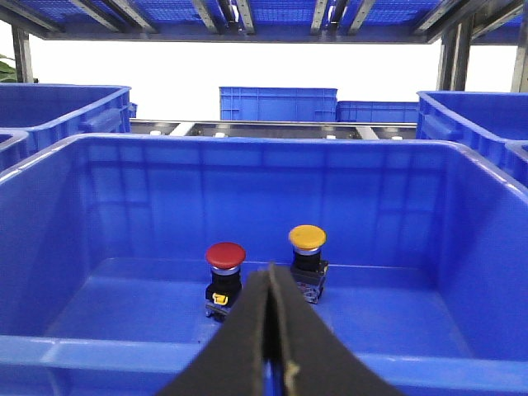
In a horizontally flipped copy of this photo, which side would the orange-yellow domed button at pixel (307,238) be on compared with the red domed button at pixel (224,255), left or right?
Left

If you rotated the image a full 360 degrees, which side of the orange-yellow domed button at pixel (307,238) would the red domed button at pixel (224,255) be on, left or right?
Left

